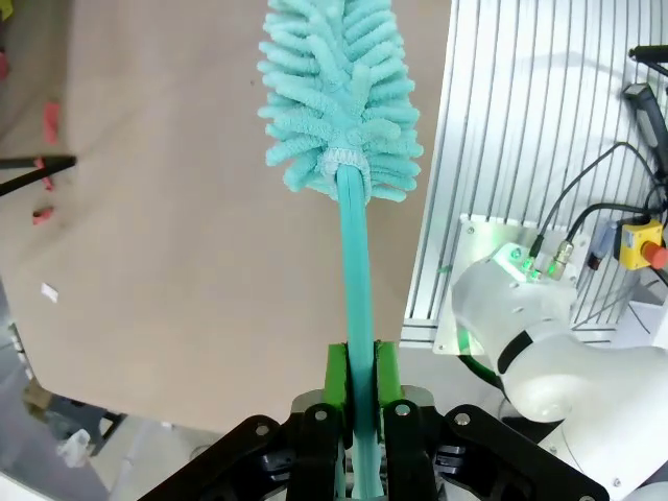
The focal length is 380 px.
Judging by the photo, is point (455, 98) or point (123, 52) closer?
point (123, 52)

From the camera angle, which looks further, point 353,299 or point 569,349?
point 569,349

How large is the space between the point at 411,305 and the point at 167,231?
381mm

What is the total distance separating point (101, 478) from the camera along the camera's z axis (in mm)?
2086

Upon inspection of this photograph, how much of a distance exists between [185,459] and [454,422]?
2316 millimetres

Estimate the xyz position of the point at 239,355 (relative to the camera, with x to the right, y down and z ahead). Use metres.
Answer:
(-0.124, 0.125, 0.458)

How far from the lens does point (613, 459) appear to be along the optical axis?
0.738 feet

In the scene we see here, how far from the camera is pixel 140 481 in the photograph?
203.0cm

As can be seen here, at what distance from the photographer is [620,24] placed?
40.1cm

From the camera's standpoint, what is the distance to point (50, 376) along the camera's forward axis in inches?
19.24

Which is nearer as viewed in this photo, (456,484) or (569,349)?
(456,484)

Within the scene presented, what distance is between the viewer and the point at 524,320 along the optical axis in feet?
1.376

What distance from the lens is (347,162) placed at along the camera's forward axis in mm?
136

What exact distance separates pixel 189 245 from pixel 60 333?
0.286m

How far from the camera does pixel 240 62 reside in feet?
1.060

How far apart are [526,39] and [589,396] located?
0.465 meters

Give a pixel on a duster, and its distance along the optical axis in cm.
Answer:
[339,94], 13.6 cm

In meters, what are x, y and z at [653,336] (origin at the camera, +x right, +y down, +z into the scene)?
(0.612, 0.154, 0.538)
